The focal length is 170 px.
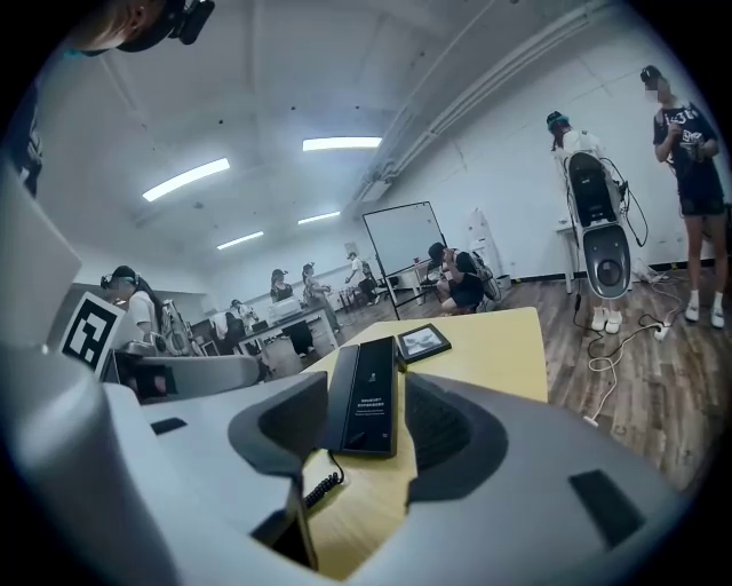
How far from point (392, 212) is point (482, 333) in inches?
93.01

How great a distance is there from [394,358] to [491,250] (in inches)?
119.43

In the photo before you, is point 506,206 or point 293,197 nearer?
point 506,206

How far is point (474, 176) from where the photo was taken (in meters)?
2.301

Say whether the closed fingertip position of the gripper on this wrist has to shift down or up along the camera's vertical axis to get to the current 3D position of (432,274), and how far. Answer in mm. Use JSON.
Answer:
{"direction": "up", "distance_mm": 355}

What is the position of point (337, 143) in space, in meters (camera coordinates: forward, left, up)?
(1.987, 0.380, 2.060)

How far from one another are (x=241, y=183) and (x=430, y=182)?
149.38 inches

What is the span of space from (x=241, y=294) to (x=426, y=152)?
18.606 ft

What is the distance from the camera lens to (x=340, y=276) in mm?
4969

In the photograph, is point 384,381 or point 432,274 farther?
point 432,274

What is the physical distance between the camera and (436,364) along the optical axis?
333 mm

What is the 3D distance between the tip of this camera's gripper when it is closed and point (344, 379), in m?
0.201

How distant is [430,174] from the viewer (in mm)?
3016

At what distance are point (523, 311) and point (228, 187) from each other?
4.346 metres

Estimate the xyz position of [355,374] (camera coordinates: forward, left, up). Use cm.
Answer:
(27.8, 1.7, -14.3)

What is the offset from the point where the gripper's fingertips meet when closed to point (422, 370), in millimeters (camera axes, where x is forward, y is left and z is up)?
(228, -127, -113)

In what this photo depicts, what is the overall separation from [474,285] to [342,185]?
12.378 ft

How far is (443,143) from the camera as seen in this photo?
2486 mm

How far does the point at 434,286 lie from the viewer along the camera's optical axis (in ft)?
9.813

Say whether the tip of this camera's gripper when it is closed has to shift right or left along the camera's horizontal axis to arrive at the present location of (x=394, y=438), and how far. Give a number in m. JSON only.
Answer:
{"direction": "right", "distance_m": 0.043}

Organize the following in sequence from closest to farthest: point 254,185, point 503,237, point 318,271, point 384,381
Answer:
point 384,381
point 503,237
point 254,185
point 318,271

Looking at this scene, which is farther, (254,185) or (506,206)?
(254,185)

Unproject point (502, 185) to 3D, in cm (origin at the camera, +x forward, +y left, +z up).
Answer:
(197.1, -207.2, 158.0)

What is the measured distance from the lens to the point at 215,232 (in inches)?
142.45

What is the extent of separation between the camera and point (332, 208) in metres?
4.790

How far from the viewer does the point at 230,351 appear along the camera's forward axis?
6.673 feet

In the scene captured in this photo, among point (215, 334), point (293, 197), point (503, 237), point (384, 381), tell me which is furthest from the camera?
point (293, 197)
